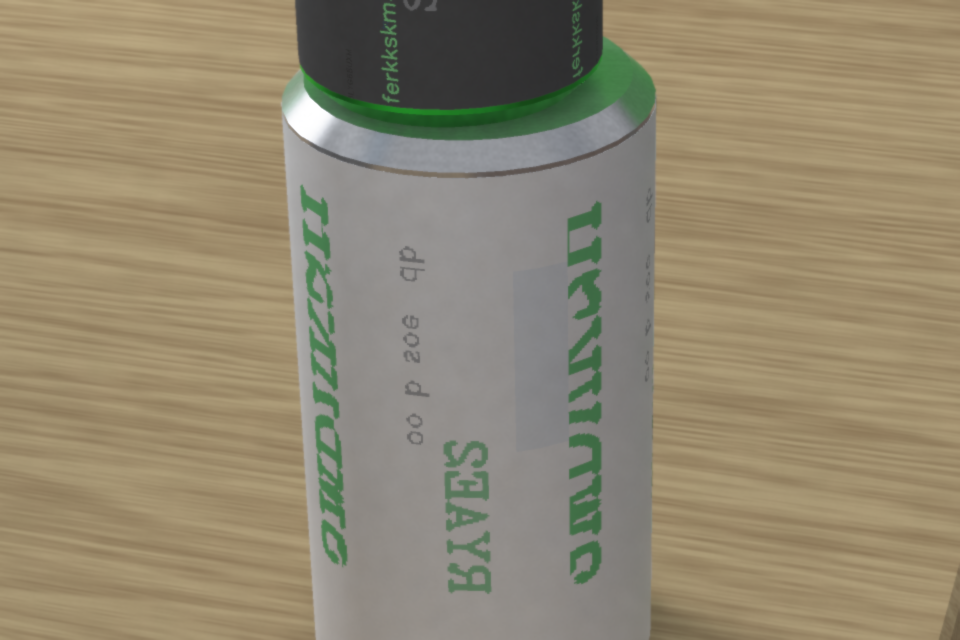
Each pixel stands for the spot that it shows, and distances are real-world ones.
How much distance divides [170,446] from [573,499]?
147 millimetres

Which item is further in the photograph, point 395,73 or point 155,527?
point 155,527

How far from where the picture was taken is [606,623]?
0.480m

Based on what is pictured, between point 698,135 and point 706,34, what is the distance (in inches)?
2.96

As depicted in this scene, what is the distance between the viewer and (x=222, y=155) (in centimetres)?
71.7

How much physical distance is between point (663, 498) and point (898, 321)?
0.099 metres

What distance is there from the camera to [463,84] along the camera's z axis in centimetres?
42.3

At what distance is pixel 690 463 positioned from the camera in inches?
22.35

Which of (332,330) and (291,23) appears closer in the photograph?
(332,330)

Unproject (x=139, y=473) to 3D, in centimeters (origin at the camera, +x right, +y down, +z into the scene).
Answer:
(-7.5, 3.4, 56.9)

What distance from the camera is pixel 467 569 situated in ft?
1.517

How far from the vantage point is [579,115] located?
43.5 cm

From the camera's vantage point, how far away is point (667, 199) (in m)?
0.686

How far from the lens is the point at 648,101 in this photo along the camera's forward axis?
447mm

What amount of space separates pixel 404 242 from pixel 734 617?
12.7cm

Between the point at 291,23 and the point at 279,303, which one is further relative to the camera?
the point at 291,23

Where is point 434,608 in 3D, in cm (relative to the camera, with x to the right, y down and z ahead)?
(-0.8, 5.2, 46.8)
